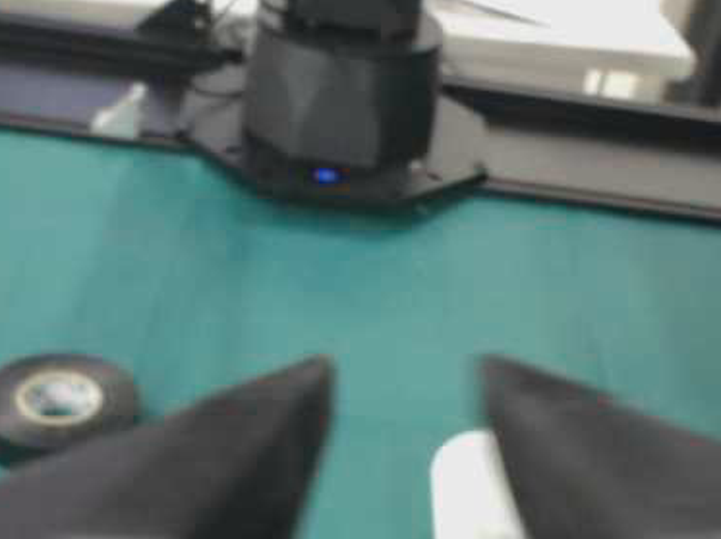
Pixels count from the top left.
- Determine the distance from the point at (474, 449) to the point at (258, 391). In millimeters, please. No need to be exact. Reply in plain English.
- Just about 403 mm.
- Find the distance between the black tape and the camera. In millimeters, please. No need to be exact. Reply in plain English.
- I'd estimate 554 mm.
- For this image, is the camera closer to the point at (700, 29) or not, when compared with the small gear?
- This photo doesn't show any small gear.
